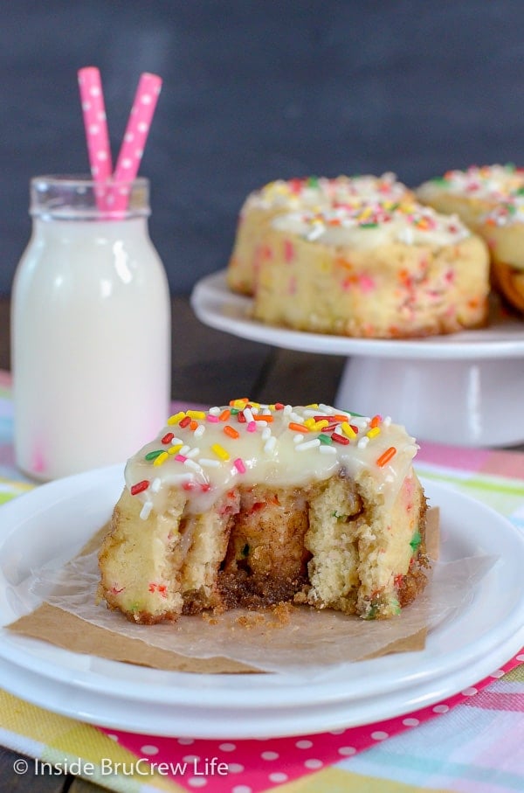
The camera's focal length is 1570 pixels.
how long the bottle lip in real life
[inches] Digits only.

2

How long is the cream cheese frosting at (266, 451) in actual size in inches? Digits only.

4

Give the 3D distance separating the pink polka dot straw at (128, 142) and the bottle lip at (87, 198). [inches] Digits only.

1

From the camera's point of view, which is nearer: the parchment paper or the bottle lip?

parchment paper

